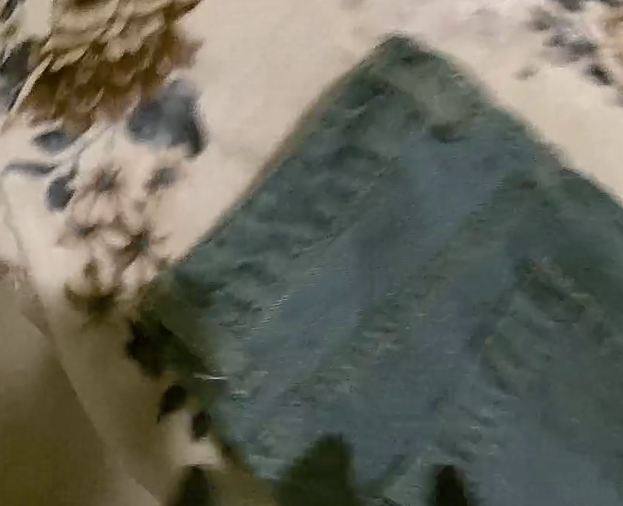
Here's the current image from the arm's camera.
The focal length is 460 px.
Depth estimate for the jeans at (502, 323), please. 7.1 inches
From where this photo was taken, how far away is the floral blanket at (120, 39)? 10.3 inches
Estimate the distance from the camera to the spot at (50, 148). 9.4 inches
